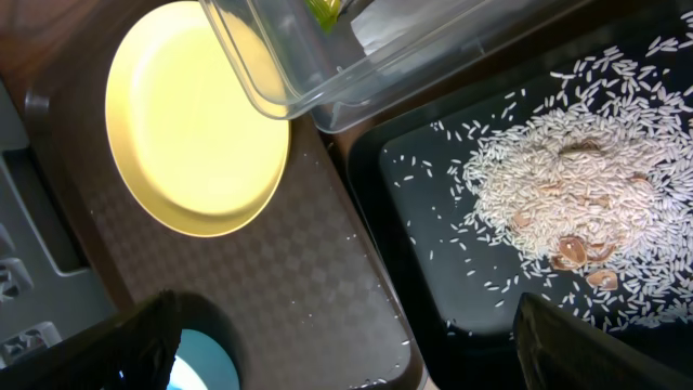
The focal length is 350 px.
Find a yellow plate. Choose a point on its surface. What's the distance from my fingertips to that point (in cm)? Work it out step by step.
Where the fingertips would meet: pixel (342, 322), depth ≈ 9.5 cm
Yellow plate: pixel (200, 151), depth ≈ 30.5 cm
Forward = object depth - fingertip depth = 30.5 - 9.5 = 21.0 cm
Right of the fingertips ≈ -12.4 cm
Down from the fingertips ≈ -7.2 cm
Total distance = √(forward² + right² + down²) = √(21.0² + (-12.4)² + (-7.2)²) = 25.4 cm
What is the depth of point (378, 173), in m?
0.254
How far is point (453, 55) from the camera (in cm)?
21.9
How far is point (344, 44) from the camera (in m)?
0.224
